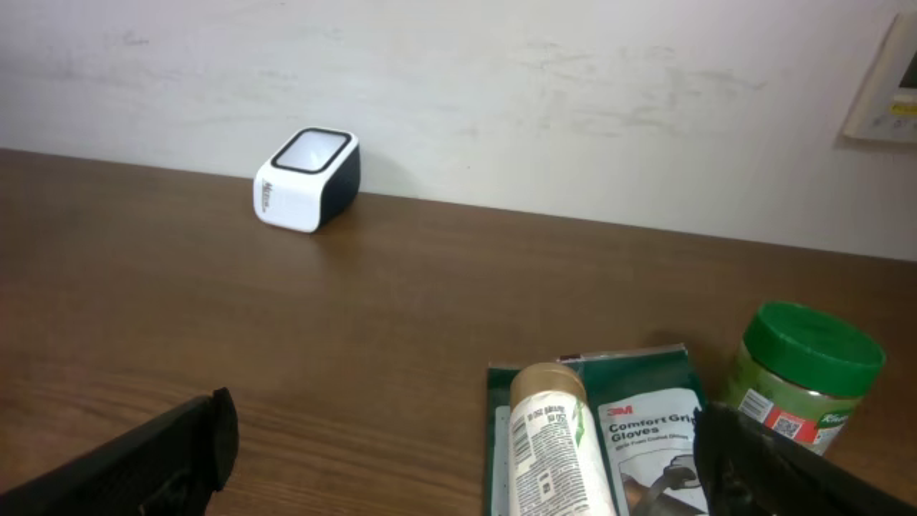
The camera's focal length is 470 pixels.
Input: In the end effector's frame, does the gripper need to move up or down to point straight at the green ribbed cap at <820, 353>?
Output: down
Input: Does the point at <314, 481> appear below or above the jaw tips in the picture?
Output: below
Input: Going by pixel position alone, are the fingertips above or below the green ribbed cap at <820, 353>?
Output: below
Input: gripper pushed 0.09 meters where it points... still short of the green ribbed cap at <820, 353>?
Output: yep
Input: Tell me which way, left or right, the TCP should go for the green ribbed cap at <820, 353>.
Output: right
